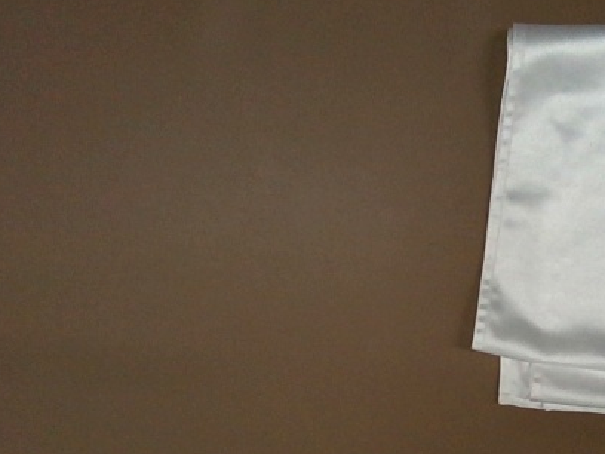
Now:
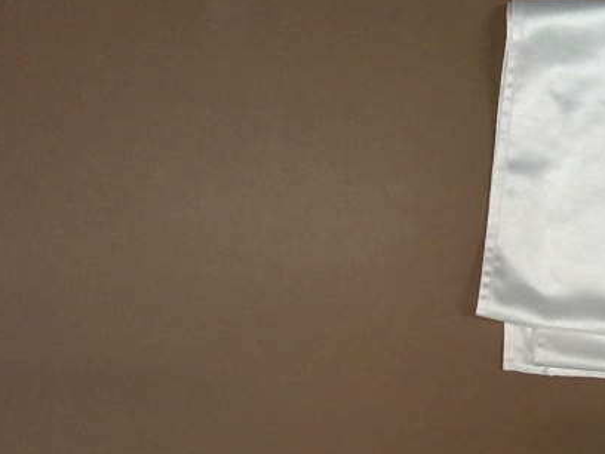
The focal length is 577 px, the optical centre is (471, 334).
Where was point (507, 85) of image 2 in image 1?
[507, 113]
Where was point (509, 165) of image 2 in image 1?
[507, 195]
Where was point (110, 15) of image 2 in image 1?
[98, 33]
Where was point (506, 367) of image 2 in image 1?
[501, 401]
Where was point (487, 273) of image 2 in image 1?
[483, 306]
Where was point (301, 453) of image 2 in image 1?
out of view
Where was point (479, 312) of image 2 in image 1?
[475, 346]
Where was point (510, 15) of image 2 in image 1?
[511, 42]
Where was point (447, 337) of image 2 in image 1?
[441, 370]
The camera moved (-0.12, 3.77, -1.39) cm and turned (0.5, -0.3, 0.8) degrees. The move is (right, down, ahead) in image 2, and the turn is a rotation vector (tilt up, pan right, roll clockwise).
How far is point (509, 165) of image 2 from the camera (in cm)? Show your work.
Same point in image 1: (507, 195)
Lens distortion: small
With the camera's turn undone = (507, 195) rotated by (-0.5, 0.3, -0.8) degrees = (508, 200)
Disparity in y = 200 − 165 = 35 px
Pixels from centre = 200 − 334 = -134 px
Depth = (focal length × move down − pixels from centre × move ahead) ÷ disparity = (577 × 3.77 − (-134) × (-1.39)) ÷ 35 = (2175.29 − 186.26) ÷ 35 = 1989.03 ÷ 35 = 56.8 cm
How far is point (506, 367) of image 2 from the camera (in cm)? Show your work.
Same point in image 1: (501, 401)
Lens distortion: small
With the camera's turn undone = (501, 401) rotated by (-0.5, 0.3, -0.8) degrees = (505, 406)
Disparity in y = 406 − 367 = 39 px
Pixels from centre = 406 − 334 = 72 px
Depth = (focal length × move down − pixels from centre × move ahead) ÷ disparity = (577 × 3.77 − 72 × (-1.39)) ÷ 39 = (2175.29 − (-100.08)) ÷ 39 = 2275.37 ÷ 39 = 58.3 cm
